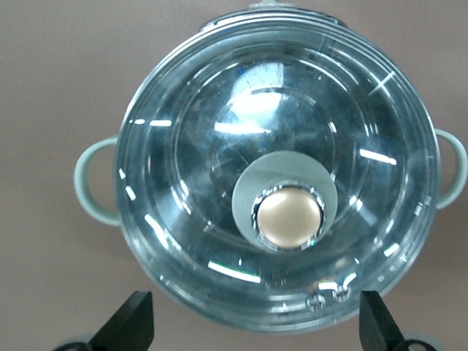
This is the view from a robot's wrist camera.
What's the minimum gripper opening that fits around the lid (inches)? Number only.
Answer:
9.6
